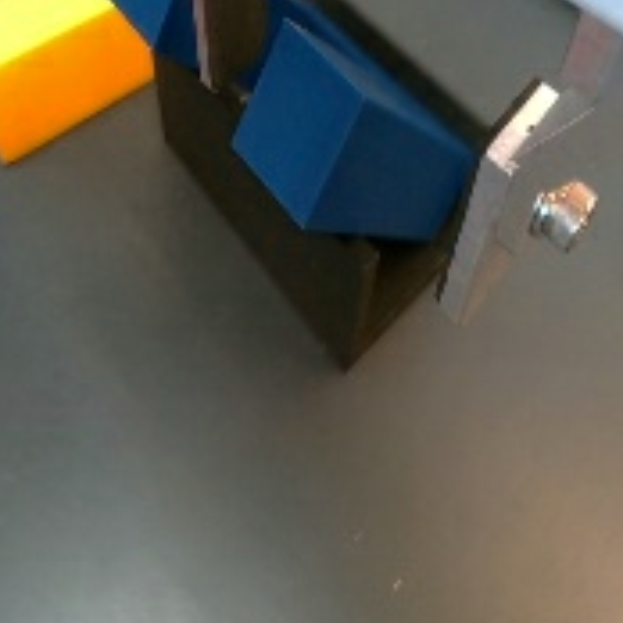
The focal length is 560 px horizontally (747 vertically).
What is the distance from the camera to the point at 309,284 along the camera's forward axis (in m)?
0.201

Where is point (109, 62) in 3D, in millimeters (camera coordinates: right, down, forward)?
(-91, -84, 247)

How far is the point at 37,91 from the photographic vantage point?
229 millimetres

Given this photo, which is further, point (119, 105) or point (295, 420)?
point (119, 105)

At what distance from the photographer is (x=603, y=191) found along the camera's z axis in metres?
0.261

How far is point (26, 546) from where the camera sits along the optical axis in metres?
0.175

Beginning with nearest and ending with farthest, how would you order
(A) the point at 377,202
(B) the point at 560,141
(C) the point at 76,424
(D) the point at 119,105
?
(B) the point at 560,141 → (A) the point at 377,202 → (C) the point at 76,424 → (D) the point at 119,105

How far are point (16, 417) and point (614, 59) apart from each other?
0.191 metres

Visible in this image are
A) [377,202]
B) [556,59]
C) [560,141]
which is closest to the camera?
[560,141]

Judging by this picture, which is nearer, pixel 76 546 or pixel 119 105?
pixel 76 546

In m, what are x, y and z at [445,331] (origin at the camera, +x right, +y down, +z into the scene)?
(0.052, 0.006, 0.221)

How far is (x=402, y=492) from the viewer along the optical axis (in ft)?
0.631

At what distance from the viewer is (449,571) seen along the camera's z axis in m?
0.182

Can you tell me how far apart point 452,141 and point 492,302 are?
0.053m

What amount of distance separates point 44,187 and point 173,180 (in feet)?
0.179

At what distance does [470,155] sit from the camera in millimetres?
217

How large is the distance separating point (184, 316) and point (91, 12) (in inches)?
4.21

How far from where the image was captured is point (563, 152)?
3.97 inches

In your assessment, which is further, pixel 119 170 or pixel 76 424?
pixel 119 170

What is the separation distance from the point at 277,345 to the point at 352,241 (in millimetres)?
53

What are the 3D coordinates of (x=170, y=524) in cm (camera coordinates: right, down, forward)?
(-4.5, 5.1, 18.1)

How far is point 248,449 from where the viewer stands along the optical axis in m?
0.194

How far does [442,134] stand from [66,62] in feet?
0.518
